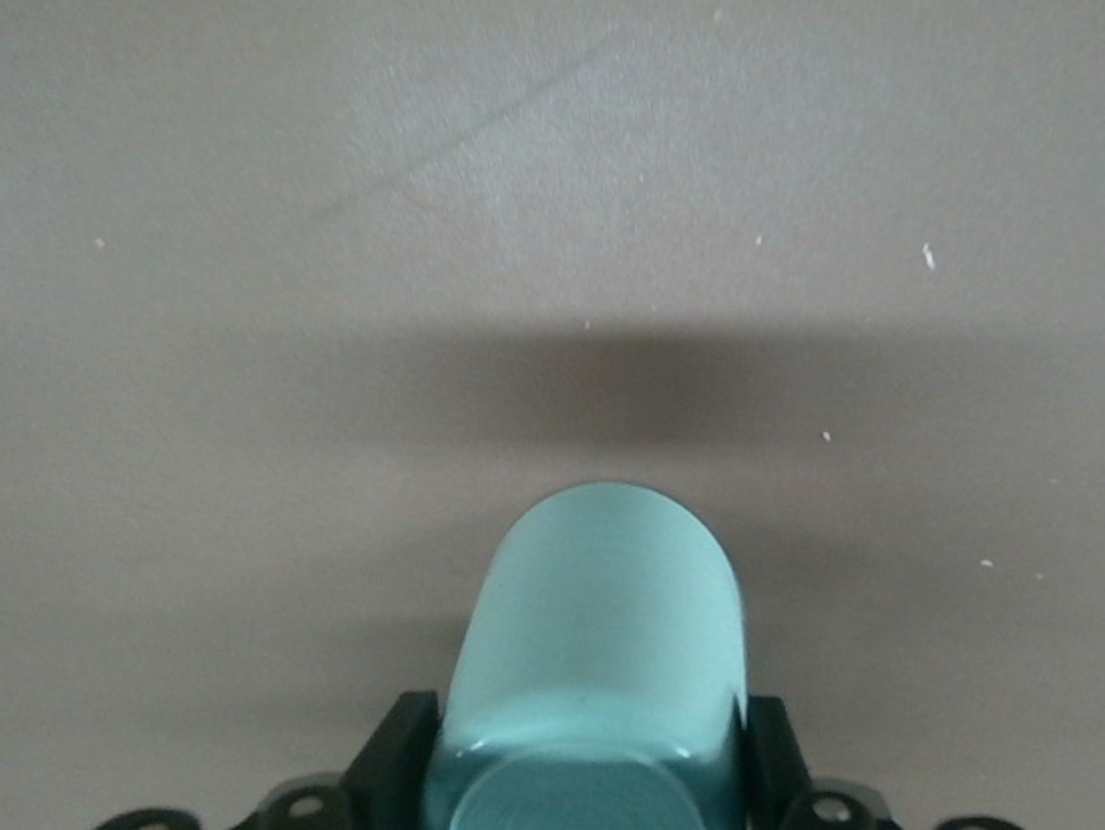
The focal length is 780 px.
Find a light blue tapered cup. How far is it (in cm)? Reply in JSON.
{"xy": [587, 810], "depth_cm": 12.3}
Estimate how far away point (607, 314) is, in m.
0.187
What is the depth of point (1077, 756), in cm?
21.4
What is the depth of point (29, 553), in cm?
20.4
